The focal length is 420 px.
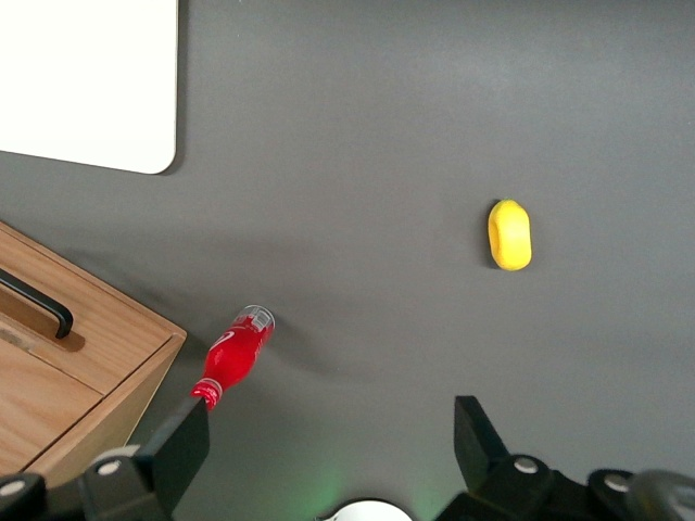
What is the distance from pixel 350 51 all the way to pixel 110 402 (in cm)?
45.9

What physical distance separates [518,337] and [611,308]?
4.88 inches

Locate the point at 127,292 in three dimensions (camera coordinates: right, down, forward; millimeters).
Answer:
(-316, 45, 585)

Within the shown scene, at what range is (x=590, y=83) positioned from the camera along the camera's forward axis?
0.47 meters

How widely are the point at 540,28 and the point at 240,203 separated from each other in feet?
1.31

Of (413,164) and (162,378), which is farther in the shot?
(162,378)

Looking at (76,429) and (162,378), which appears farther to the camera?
(162,378)

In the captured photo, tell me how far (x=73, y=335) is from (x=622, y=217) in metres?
0.66

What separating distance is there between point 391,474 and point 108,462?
0.63m

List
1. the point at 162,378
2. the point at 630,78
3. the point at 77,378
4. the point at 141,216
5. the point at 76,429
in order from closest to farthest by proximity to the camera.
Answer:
the point at 76,429 → the point at 77,378 → the point at 630,78 → the point at 141,216 → the point at 162,378

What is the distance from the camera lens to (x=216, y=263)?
56.1cm

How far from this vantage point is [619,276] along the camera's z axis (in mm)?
530

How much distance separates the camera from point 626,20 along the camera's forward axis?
1.461 feet

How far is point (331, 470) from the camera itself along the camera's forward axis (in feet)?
2.15

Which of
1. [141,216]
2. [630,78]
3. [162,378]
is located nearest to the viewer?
[630,78]

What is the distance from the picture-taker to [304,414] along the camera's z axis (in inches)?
24.65

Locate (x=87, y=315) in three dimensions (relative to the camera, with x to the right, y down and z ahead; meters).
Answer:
(-0.327, 0.067, 0.511)

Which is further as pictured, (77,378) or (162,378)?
(162,378)

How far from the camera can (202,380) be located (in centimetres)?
42.5

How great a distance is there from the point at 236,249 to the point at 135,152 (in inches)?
6.74

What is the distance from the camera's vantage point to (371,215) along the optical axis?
0.53m

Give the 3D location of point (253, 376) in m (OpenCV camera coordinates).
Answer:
(-0.145, 0.169, 0.612)

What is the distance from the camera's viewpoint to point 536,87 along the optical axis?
1.542 ft
